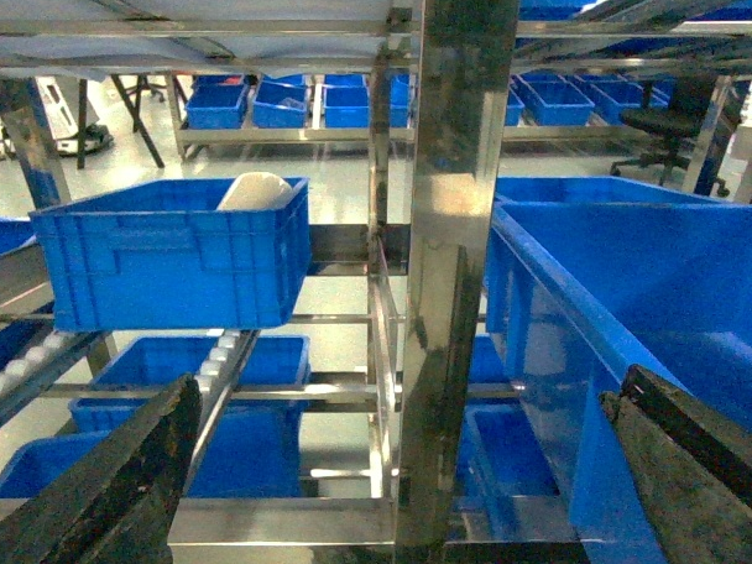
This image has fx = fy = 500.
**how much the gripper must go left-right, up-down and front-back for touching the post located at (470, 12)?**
3.0 centimeters to the right, then 6.1 centimeters up, then 14.1 centimeters forward

